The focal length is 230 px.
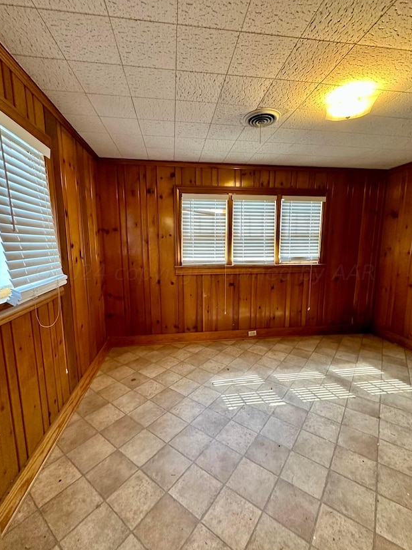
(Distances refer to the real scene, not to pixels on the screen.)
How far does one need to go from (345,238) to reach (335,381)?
2.04m

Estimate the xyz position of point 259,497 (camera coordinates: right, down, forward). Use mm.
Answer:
(291, 1203, 1247)

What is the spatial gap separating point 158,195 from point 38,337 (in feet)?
6.79

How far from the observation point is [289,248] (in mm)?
3276

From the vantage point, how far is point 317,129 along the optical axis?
6.79 ft

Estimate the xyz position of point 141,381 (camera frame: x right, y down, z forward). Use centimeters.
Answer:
(-65, 107, 230)

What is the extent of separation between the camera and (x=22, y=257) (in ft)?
4.29

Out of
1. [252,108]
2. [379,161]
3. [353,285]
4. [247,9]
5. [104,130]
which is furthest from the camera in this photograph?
[353,285]

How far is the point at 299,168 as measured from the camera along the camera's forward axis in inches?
122

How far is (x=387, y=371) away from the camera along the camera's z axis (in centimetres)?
249

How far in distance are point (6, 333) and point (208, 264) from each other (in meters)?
2.26

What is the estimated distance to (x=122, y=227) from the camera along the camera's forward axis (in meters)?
2.91

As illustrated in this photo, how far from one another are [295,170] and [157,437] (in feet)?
11.0

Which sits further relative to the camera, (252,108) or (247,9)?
(252,108)

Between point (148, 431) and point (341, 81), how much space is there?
270 centimetres

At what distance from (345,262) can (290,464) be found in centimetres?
285

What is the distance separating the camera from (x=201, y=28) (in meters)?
1.06

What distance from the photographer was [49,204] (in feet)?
5.41

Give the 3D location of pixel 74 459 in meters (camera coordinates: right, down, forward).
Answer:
(-0.84, 1.18, 1.46)

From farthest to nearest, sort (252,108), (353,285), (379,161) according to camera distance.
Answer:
(353,285), (379,161), (252,108)

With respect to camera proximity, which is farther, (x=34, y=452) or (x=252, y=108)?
(x=252, y=108)

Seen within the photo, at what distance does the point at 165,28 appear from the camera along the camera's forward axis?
1058mm

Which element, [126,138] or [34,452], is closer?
[34,452]
